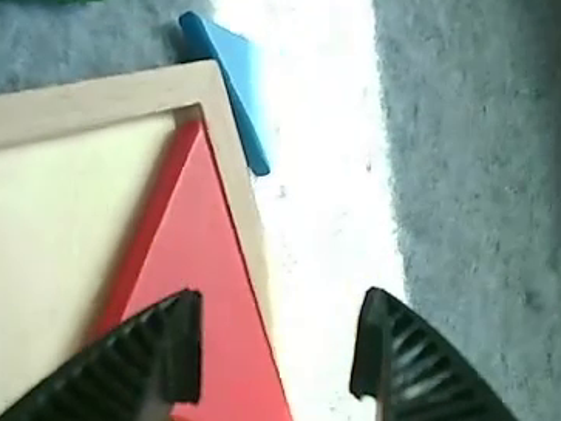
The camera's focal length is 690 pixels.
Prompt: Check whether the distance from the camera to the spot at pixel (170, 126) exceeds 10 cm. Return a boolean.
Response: true

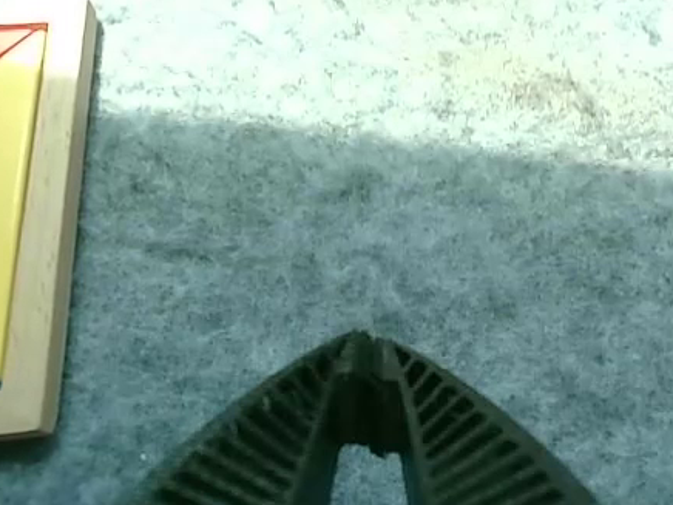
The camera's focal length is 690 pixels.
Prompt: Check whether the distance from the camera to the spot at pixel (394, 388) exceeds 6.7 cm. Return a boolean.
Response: true

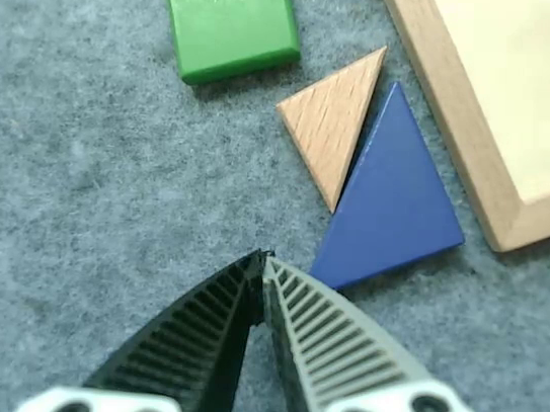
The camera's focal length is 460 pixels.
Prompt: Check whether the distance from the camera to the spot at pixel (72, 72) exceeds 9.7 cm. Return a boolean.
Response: true

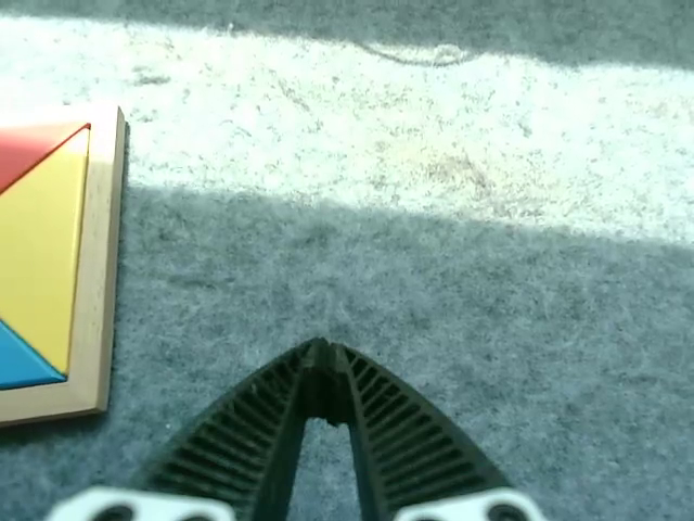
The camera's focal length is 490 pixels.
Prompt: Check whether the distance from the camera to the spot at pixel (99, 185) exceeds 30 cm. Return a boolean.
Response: false

